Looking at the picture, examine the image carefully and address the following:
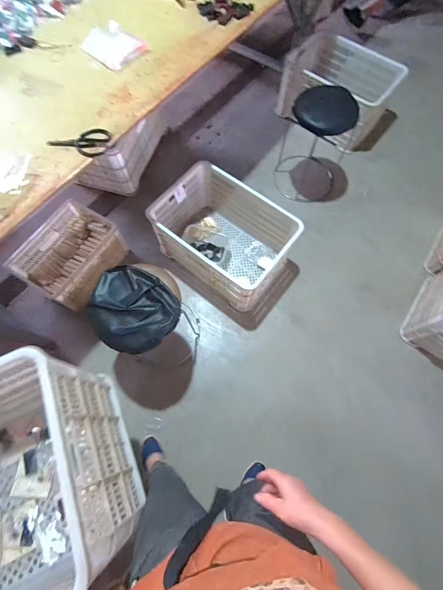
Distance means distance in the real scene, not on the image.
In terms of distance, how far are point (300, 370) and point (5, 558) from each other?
1196mm

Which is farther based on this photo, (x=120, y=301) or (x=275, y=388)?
(x=275, y=388)

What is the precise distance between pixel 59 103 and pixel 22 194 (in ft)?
1.283

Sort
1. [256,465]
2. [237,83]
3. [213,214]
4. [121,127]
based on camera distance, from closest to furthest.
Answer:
1. [121,127]
2. [256,465]
3. [213,214]
4. [237,83]

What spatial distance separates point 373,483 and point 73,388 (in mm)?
1352

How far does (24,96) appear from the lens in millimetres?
975

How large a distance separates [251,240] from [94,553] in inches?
54.50

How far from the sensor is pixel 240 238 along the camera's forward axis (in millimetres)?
1580

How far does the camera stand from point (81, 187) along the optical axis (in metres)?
1.810

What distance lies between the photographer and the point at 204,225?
1567 mm

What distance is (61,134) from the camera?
0.898 meters

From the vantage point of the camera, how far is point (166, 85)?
95.5cm

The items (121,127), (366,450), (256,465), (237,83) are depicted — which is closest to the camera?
(121,127)

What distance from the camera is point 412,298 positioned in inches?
58.71

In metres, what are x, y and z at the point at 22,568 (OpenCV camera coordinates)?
(-0.465, 0.640, 0.654)

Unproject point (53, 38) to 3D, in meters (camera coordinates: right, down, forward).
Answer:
(-0.634, -0.972, 1.059)

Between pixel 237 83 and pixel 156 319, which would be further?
pixel 237 83

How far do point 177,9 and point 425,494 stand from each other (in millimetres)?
2274

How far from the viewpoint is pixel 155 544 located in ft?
1.721

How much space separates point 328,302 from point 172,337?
82.6cm

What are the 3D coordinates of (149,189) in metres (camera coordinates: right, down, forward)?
(-0.462, -0.679, 1.794)

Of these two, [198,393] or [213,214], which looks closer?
[198,393]

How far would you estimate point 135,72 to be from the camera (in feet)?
3.159
